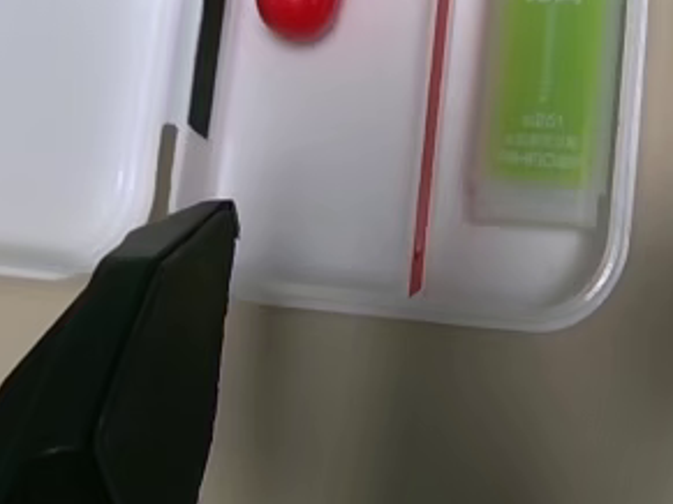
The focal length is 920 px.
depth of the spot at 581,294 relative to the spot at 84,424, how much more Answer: Around 81 millimetres.
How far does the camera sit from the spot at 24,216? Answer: Around 167 millimetres.
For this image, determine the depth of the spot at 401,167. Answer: Around 175 millimetres.
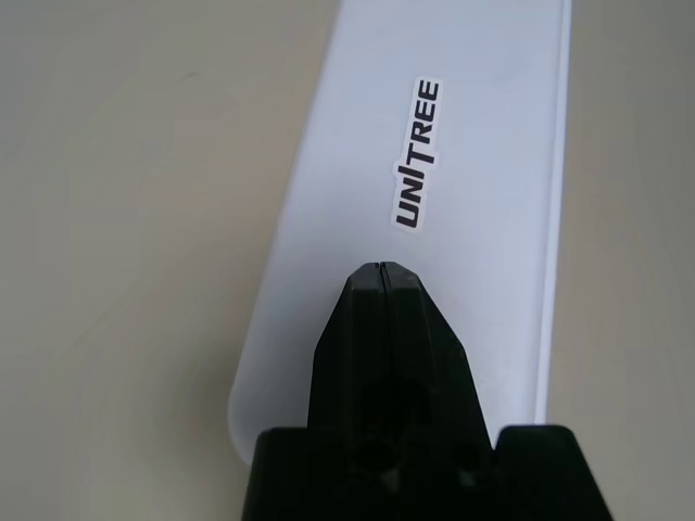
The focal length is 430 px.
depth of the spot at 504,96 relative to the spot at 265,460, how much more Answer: Around 94 millimetres.
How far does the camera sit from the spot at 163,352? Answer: Around 135 millimetres.
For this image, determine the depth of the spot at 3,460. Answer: Around 134 millimetres.
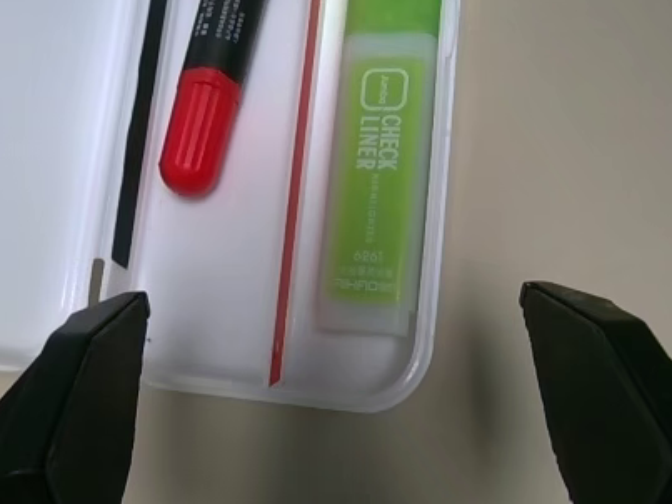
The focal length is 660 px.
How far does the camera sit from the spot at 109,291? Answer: Around 171 millimetres.
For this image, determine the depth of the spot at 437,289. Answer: Around 169 millimetres.
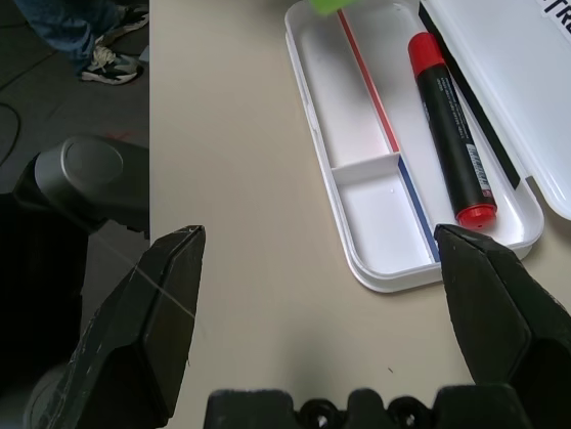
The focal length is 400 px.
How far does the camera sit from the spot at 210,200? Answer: Around 222 millimetres.
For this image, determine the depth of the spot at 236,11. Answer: Around 292 millimetres.
